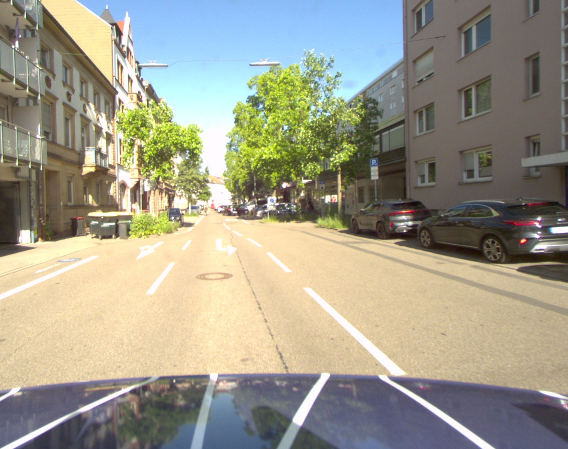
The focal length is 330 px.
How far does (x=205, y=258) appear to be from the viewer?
9908 mm

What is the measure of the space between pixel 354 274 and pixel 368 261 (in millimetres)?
1810

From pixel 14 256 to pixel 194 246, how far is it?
6.58m

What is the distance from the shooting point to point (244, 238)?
15.6m

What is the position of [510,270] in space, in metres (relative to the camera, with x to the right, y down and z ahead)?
(4.98, 1.01, 8.92)

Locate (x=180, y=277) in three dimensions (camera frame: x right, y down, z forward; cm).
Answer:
(-245, 124, 744)

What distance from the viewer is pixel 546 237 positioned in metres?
8.44

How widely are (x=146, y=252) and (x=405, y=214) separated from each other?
9825mm

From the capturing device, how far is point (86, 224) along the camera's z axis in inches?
719

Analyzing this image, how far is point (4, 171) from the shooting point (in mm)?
10720

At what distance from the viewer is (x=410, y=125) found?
20210 mm

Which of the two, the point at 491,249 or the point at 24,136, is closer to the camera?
the point at 491,249

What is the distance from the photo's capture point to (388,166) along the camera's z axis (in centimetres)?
2266

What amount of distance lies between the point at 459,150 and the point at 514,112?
2.91 m

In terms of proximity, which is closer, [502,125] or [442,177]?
[502,125]

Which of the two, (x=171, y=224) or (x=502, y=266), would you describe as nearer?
(x=502, y=266)

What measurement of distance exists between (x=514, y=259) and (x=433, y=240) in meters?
2.77

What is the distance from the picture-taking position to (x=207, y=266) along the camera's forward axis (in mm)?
8624

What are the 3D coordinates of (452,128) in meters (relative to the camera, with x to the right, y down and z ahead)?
(7.44, -4.45, 17.05)

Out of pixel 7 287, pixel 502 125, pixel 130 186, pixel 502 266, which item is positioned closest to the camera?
pixel 7 287

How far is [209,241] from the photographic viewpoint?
14.7 m

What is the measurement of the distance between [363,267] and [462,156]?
34.4 ft

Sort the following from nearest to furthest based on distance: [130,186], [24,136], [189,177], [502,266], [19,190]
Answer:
[502,266], [24,136], [19,190], [130,186], [189,177]
